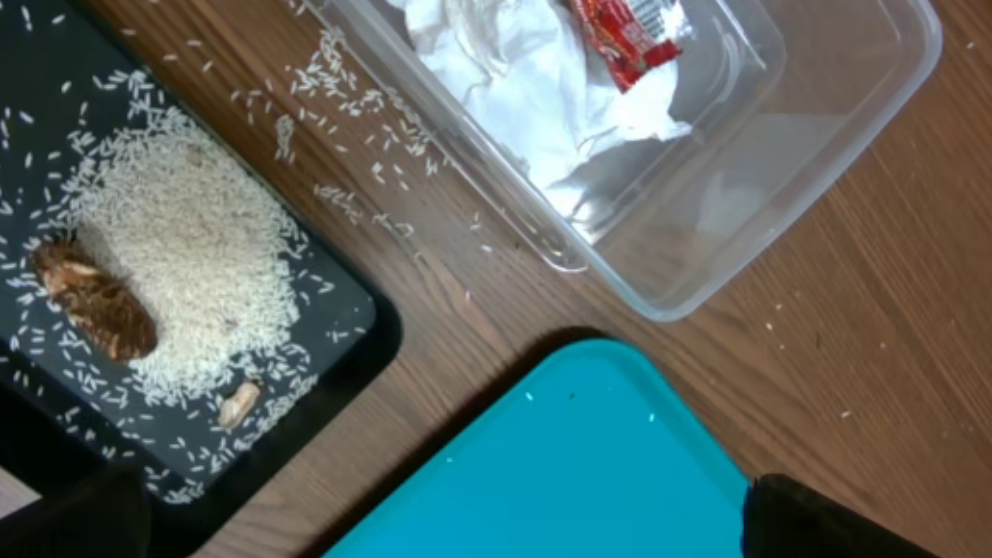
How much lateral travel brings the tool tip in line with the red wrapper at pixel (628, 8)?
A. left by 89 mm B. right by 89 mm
B
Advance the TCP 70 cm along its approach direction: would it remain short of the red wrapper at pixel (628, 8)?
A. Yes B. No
B
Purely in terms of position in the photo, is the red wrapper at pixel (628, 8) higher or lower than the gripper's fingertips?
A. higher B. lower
A
